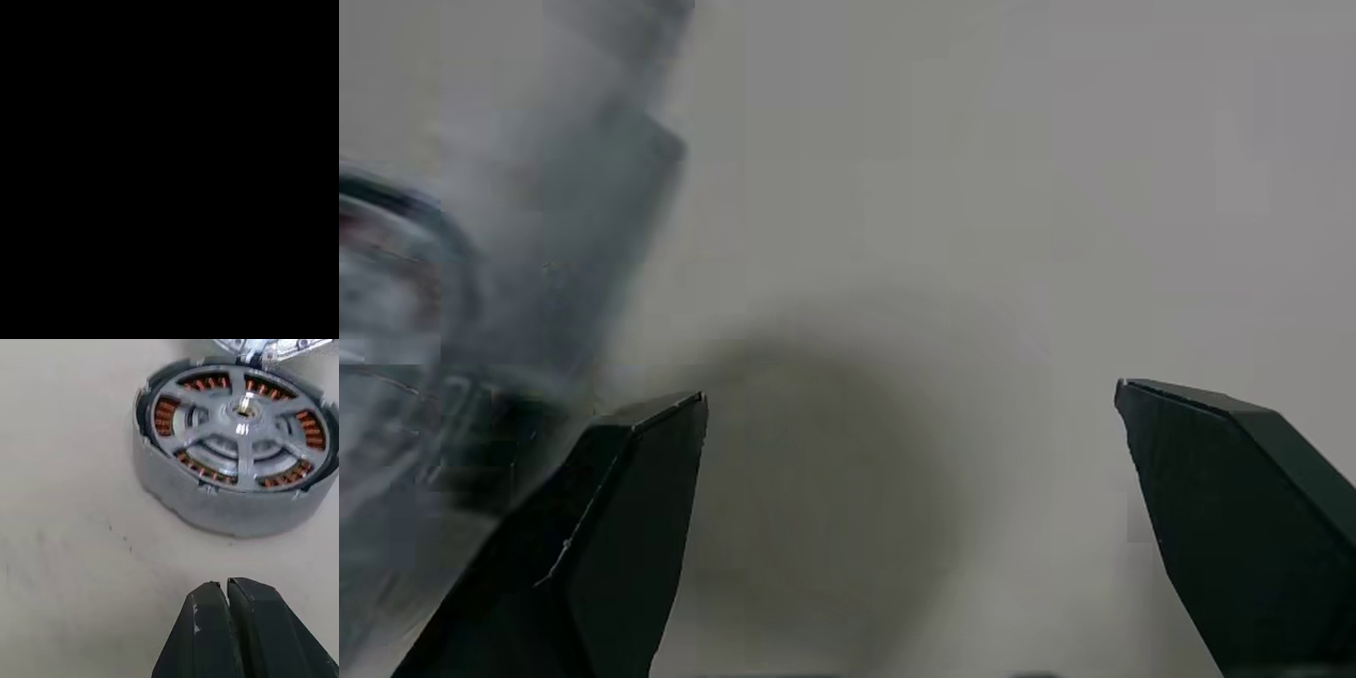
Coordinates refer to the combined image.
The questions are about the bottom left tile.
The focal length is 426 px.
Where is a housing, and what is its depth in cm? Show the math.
Pixel: (237, 500)
Opposite edges: (134, 417), (334, 478)
Size in the image = √((334 - 134)² + (478 - 417)²) = 209 px
Actual size ≈ 8.1 cm
Distance = focal length × actual size / size in the image = 426 × 8.1 / 209 = 16.5 cm
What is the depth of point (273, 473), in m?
0.16
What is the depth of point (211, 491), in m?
0.15
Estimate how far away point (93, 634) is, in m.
0.14
